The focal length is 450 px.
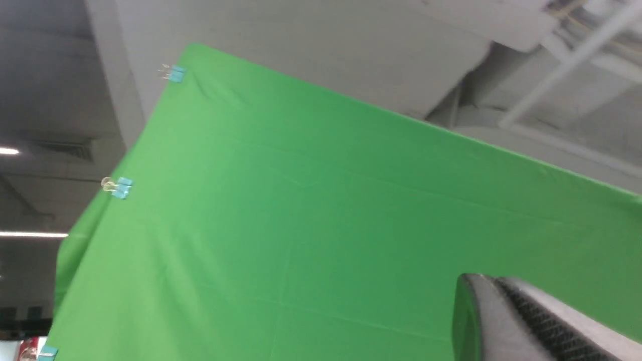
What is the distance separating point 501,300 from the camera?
0.323ft

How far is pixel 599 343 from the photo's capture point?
8.2cm

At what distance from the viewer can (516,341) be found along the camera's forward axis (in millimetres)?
85

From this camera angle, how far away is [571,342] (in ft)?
0.27

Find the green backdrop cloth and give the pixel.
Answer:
(326,225)

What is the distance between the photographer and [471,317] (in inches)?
3.71

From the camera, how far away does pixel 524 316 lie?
0.09 meters
